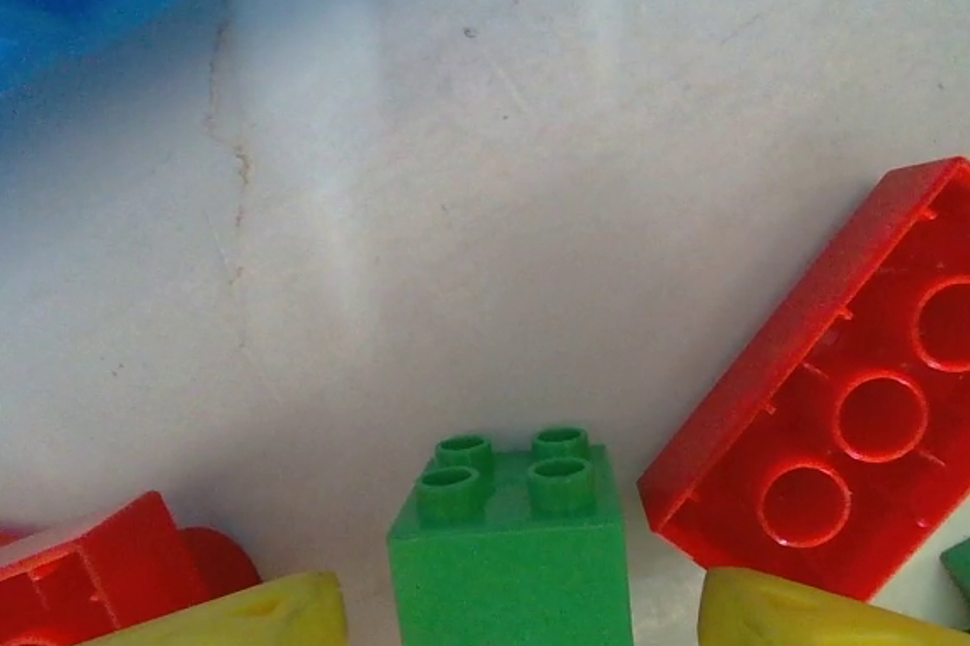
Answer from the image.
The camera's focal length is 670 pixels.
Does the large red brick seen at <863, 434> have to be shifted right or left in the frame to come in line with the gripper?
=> Left.
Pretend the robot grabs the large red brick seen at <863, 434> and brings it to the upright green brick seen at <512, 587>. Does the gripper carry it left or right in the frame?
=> Left.
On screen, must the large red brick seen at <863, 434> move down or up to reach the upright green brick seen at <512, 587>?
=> Down.
